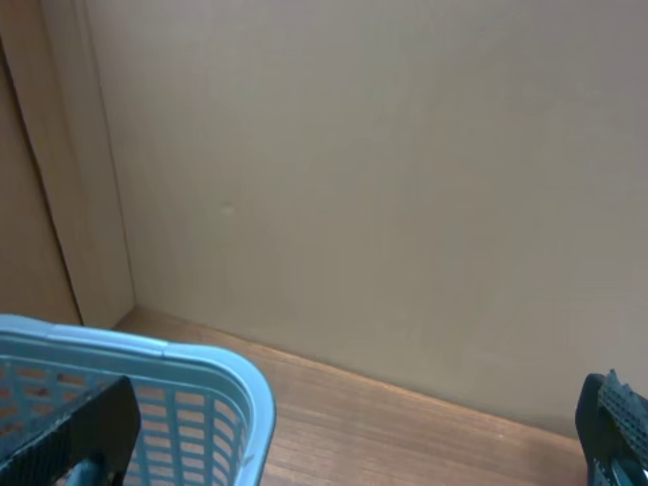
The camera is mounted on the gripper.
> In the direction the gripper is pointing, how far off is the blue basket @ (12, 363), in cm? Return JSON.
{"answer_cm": 22.2}
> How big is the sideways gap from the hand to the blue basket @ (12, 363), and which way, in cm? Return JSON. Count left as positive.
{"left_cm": 30.3}
